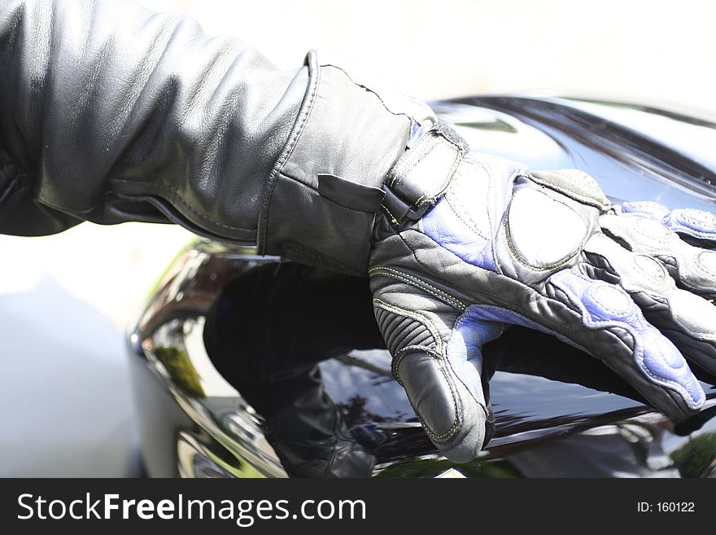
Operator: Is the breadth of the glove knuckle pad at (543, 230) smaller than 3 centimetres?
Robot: no
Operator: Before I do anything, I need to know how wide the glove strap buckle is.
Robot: ~2.9 centimetres
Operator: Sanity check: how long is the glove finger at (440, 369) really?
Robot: ~9.0 centimetres
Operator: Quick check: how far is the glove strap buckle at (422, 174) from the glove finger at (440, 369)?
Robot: ~10.5 centimetres
